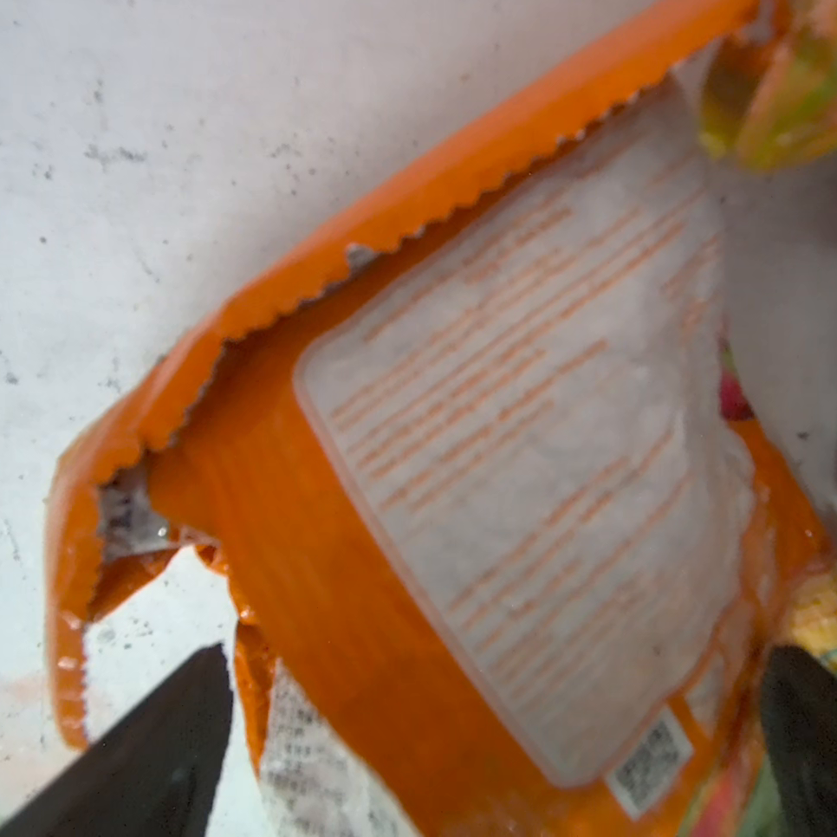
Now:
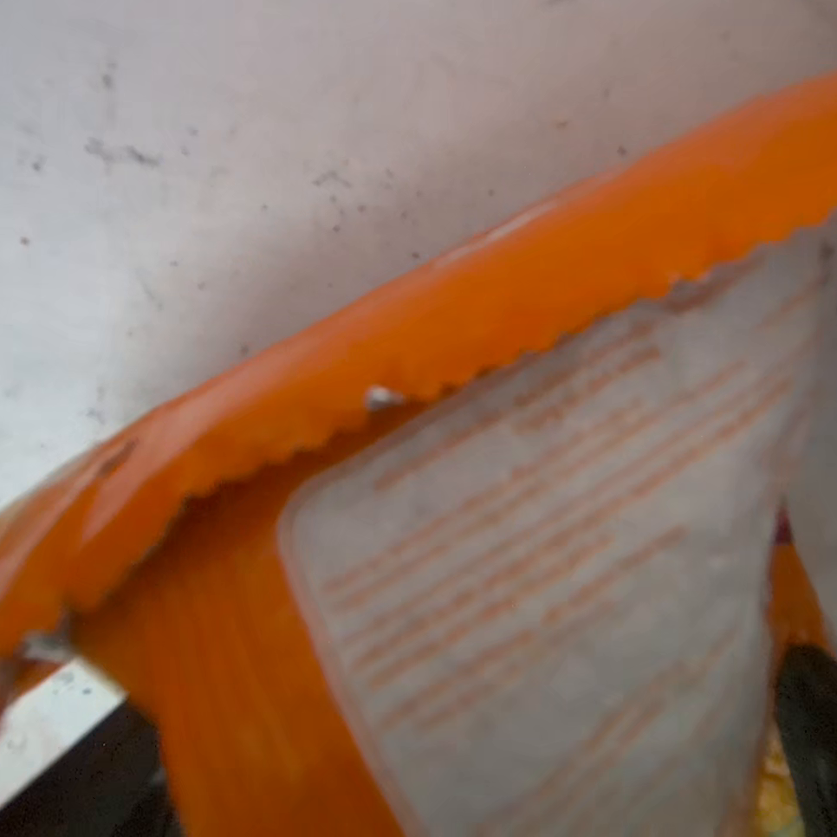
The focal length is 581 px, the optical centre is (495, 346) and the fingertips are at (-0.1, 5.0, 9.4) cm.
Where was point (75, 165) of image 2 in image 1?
[78, 169]
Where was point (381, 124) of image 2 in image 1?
[319, 99]
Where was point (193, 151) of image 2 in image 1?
[171, 144]
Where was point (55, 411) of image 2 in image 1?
[79, 385]
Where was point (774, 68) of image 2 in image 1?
[629, 6]
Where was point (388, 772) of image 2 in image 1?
[390, 542]
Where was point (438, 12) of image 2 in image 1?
[352, 2]
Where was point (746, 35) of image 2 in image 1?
out of view
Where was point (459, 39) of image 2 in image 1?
[372, 21]
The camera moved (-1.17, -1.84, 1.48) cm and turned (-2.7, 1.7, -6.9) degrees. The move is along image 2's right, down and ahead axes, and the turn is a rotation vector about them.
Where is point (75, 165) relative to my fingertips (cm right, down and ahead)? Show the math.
In image 1: (78, 169)
Lens distortion: small
With the camera's turn undone = (78, 169) rotated by (2.7, -1.7, 6.9) degrees = (71, 82)
Shift in y = 82 − 165 = -83 px
Pixels from centre = 82 − 346 = -264 px
Depth = (focal length × move down − pixels from centre × move ahead) ÷ shift = (581 × (-1.84) − (-264) × 1.48) ÷ (-83) = (-1069.04 − (-390.72)) ÷ (-83) = -678.32 ÷ (-83) = 8.2 cm
Right of the camera = (x − centre x) × depth ÷ focal length = (75 − 495) × 8.2 ÷ 581 = -5.9 cm
Down from the camera = (y − centre y) × depth ÷ focal length = (165 − 346) × 8.2 ÷ 581 = -2.6 cm
From the fingertips = (right, down, depth) − fingertips = (-5.9, -2.6, 8.2) − (-0.1, 5.0, 9.4) = (-5.8, -7.6, -1.2) cm
Between the fingers? no
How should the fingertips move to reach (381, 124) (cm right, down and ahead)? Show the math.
In image 1: (319, 99)
Lens distortion: small
With the camera's turn undone = (319, 99) rotated by (2.7, -1.7, 6.9) degrees = (330, 42)
Shift in y = 42 − 124 = -82 px
Pixels from centre = 42 − 346 = -304 px
Depth = (focal length × move down − pixels from centre × move ahead) ÷ shift = (581 × (-1.84) − (-304) × 1.48) ÷ (-82) = (-1069.04 − (-449.92)) ÷ (-82) = -619.12 ÷ (-82) = 7.6 cm
Right of the camera ≈ -1.5 cm
Down from the camera ≈ -2.7 cm
From the fingertips = (right, down, depth) − fingertips = (-1.5, -2.7, 7.6) − (-0.1, 5.0, 9.4) = (-1.4, -7.7, -1.8) cm
Between the fingers? no
